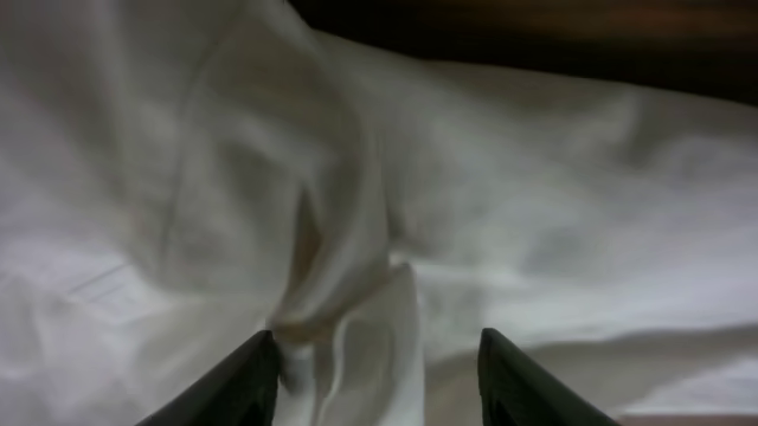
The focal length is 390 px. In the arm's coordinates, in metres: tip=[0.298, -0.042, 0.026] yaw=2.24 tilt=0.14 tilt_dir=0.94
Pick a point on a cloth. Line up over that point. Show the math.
Cloth: at (327, 189)
Going straight down, the gripper lands at: (374, 288)
Gap right in the image ≈ -0.011 m
Gap up in the image ≈ 0.031 m
Image right, in the arm's axes = (cos(yaw), sin(yaw)) = (cos(2.24), sin(2.24)) = (-0.620, 0.784)
Image up, in the arm's axes = (-sin(yaw), cos(yaw)) = (-0.784, -0.620)
Move = gap right × image right + gap up × image up = -0.011 × (-0.620, 0.784) + 0.031 × (-0.784, -0.620) = (-0.017, -0.028) m
Goal = tip + move = (0.298, -0.042) + (-0.017, -0.028) = (0.281, -0.070) m
Distance to move = √((-0.017)² + (-0.028)²) = 0.033 m
Lined up before the move (within 0.02 m)? 0.033 ≥ 0.02, so no
